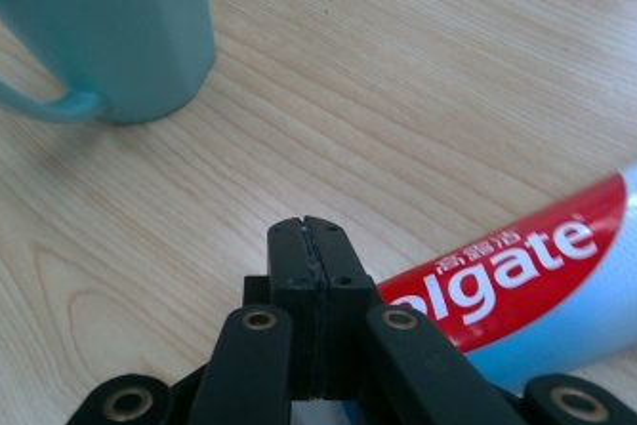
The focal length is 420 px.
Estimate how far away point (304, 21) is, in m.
0.202
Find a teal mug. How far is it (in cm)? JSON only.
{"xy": [128, 50], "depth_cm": 15.1}
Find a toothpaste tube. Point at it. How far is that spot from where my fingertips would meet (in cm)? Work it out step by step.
Where the fingertips would meet: at (298, 260), depth ≈ 11.2 cm
Toothpaste tube: at (546, 296), depth ≈ 9.9 cm
Forward = object depth − fingertip depth = 9.9 − 11.2 = -1.3 cm
Right of the fingertips ≈ 5.9 cm
Down from the fingertips ≈ 0.8 cm
Straight-line distance = √(forward² + right² + down²) = √((-1.3)² + 5.9² + 0.8²) = 6.1 cm
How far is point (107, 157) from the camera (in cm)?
18.0
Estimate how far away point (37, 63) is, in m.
0.220
